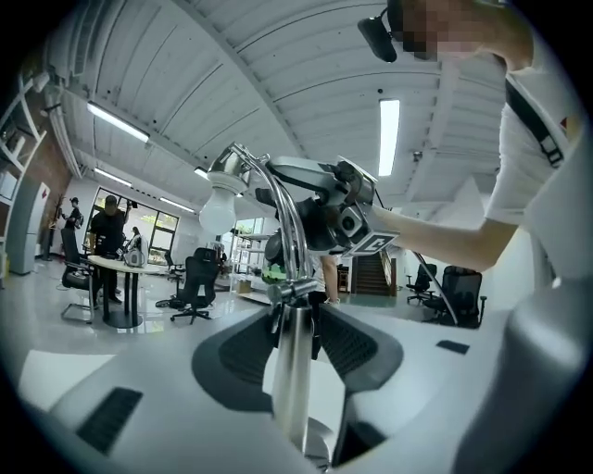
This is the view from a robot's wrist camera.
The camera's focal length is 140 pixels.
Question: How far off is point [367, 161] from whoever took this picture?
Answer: Somewhere near 216 cm.

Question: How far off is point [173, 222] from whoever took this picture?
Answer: Somewhere near 400 cm.

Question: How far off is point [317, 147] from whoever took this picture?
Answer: Somewhere near 203 cm.

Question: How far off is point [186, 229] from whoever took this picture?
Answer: Somewhere near 421 cm.

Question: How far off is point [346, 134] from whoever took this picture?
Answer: Somewhere near 170 cm.

